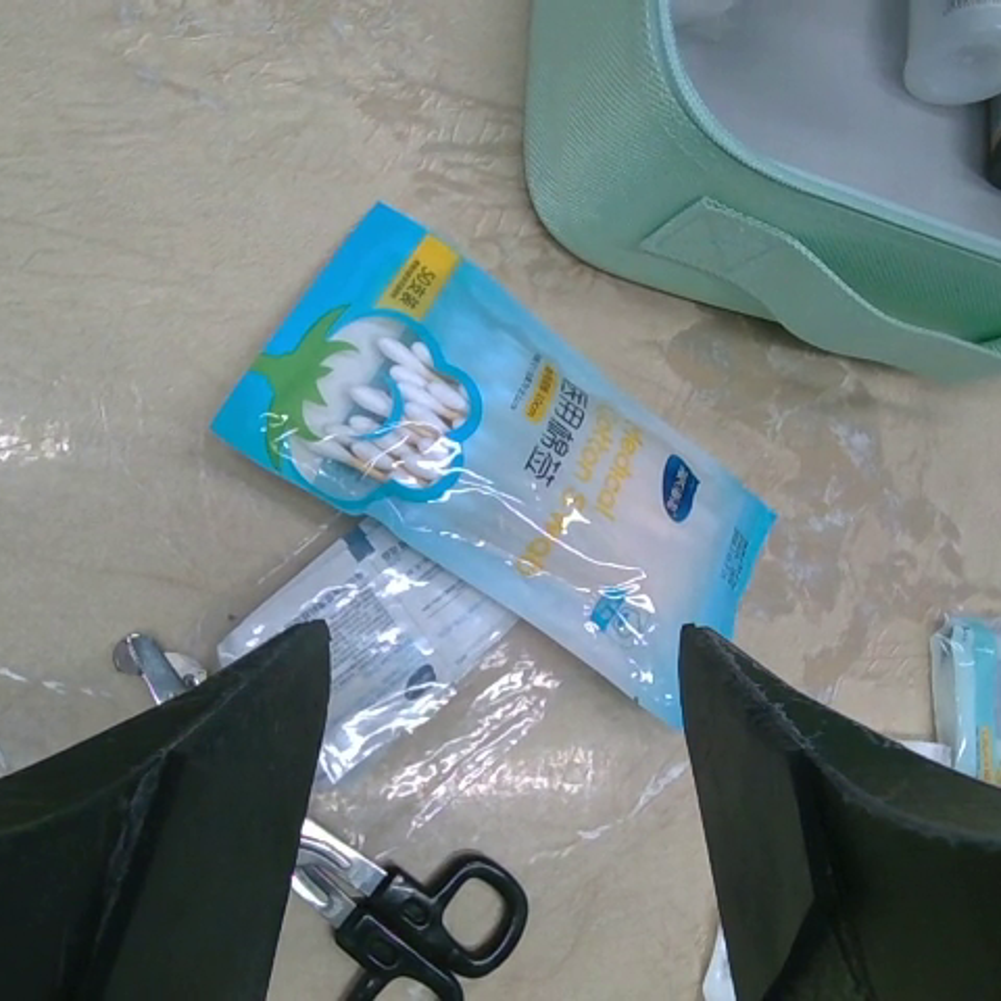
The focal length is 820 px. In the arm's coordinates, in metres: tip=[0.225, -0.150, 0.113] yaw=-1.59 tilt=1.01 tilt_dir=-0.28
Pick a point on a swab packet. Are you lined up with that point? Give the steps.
Swab packet: pixel (411, 395)
Where the gripper would land if lowered straight down: (393, 628)
Error right in the image ≈ 0.001 m
Error up in the image ≈ 0.066 m
Image right, in the arm's axes = (cos(yaw), sin(yaw)) = (cos(-1.59), sin(-1.59)) = (-0.019, -1.000)
Image up, in the arm's axes = (-sin(yaw), cos(yaw)) = (1.000, -0.019)
Move = error right × image right + error up × image up = 0.001 × (-0.019, -1.000) + 0.066 × (1.000, -0.019) = (0.066, -0.002) m
Goal = tip + move = (0.225, -0.150) + (0.066, -0.002) = (0.291, -0.152) m
Distance to move = √(0.066² + (-0.002)²) = 0.066 m
Lined up (within 0.02 m)? 0.066 ≥ 0.02, so no
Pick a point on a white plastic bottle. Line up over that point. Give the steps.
White plastic bottle: pixel (972, 46)
Where the gripper would land if lowered straight down: (393, 628)
Error right in the image ≈ 0.207 m
Error up in the image ≈ 0.218 m
Image right, in the arm's axes = (cos(yaw), sin(yaw)) = (cos(-1.59), sin(-1.59)) = (-0.019, -1.000)
Image up, in the arm's axes = (-sin(yaw), cos(yaw)) = (1.000, -0.019)
Move = error right × image right + error up × image up = 0.207 × (-0.019, -1.000) + 0.218 × (1.000, -0.019) = (0.214, -0.211) m
Goal = tip + move = (0.225, -0.150) + (0.214, -0.211) = (0.439, -0.361) m
Distance to move = √(0.214² + (-0.211)²) = 0.301 m
Lined up before moving (within 0.02 m)? 0.301 ≥ 0.02, so no
